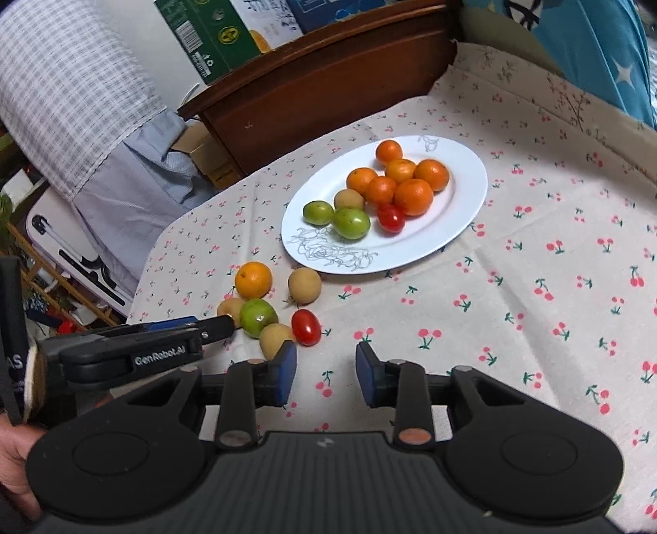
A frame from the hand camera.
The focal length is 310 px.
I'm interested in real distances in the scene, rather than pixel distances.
What's the distance between pixel <444, 107> and pixel <391, 150>? Tell me briefly. Straight-line distance, pixel <444, 107> to pixel <391, 150>: 16.6 cm.
what depth is pixel <229, 106> at
Use a full sentence. Pixel <229, 106> lies at roughly 43.8 cm from the camera.
Is pixel <444, 107> nearer the camera than pixel <391, 150> is? Write 1 for yes and 0 for no. 0
Which is nearest the camera out of pixel <432, 388> and pixel <375, 330>? Use a full sentence. Comparing how far pixel <432, 388> and pixel <375, 330> are from the camera, the nearer is pixel <432, 388>.
What distance separates pixel <432, 388> from pixel <229, 106>? Use a full sentence. The real-world distance between pixel <432, 388> and pixel <229, 106> is approximately 51.1 cm.
